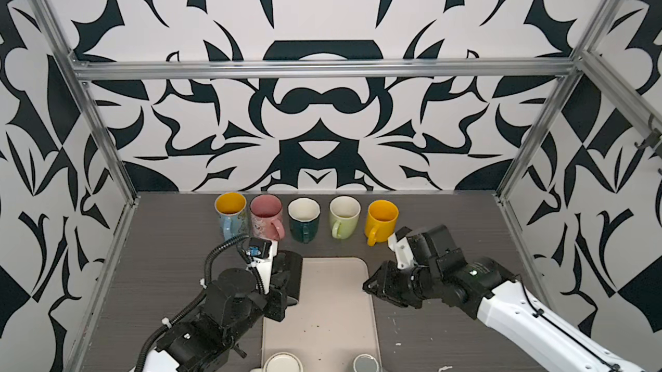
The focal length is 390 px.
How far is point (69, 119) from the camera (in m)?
0.994
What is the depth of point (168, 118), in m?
1.079
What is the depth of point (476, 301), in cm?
54.6
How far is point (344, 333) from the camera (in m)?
0.941
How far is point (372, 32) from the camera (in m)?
0.900
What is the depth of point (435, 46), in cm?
93.1
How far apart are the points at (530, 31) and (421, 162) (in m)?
0.416
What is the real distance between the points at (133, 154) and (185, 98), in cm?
25.6
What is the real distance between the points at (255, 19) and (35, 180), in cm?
59.5
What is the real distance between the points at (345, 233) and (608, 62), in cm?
70.8
